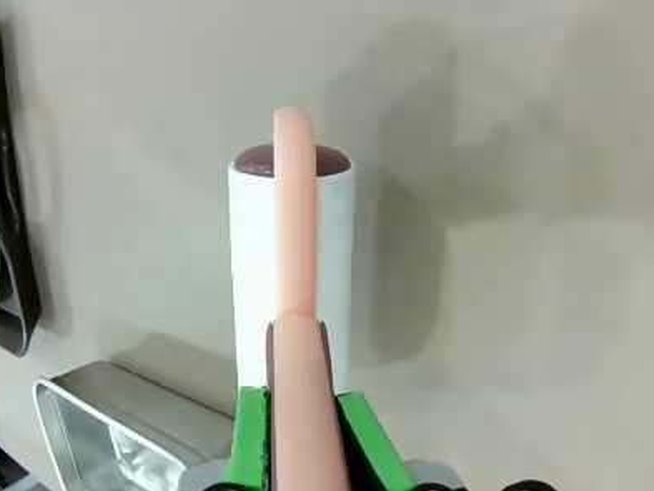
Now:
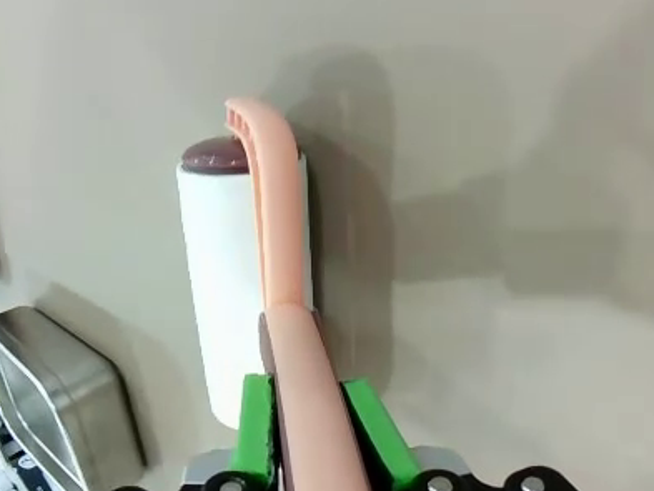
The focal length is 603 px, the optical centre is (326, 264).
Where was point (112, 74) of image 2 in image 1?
[318, 69]
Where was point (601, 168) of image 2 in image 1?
out of view
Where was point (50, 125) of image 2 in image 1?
[181, 137]
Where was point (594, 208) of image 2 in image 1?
out of view
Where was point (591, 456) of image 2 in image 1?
out of view
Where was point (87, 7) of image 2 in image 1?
out of view
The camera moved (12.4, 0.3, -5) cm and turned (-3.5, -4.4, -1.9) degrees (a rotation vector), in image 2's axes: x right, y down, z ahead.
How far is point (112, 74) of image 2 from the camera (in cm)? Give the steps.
In image 1: (318, 69)
Lens distortion: too large to triangulate
Depth by eye: about 27.7 cm
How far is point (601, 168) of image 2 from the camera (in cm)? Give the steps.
In image 1: out of view, so can't triangulate
Depth by eye: about 14.6 cm
